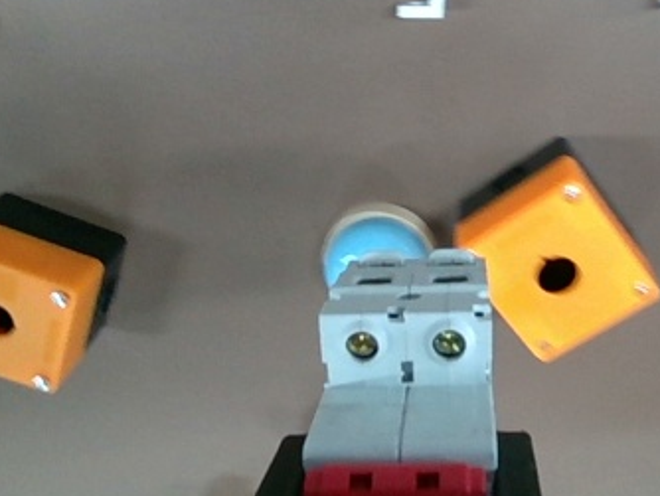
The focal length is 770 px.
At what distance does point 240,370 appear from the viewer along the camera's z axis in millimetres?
507

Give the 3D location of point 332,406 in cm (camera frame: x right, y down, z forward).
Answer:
(0.1, 3.2, 15.8)

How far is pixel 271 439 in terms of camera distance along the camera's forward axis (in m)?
0.531

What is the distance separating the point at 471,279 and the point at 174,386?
0.380 m

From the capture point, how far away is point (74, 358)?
461 mm

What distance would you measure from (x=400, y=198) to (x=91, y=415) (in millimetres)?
267

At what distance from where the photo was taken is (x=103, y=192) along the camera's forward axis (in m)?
0.464

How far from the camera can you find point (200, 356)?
0.507 meters

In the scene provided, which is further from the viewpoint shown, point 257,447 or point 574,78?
point 257,447

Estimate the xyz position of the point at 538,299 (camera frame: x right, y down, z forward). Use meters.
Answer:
(0.104, 0.026, 0.372)

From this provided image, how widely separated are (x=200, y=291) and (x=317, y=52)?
168 mm

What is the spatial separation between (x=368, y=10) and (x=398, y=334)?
265mm

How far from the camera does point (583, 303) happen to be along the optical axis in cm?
36.9

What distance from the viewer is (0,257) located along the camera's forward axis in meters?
0.424

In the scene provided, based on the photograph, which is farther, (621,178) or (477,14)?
(621,178)

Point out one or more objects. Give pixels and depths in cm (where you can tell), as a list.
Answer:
- breaker (406, 459): 14.2 cm
- pale blue domed button (368, 246)

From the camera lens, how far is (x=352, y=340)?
16.0cm

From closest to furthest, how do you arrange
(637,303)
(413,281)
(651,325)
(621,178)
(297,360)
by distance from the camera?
(413,281), (637,303), (621,178), (651,325), (297,360)
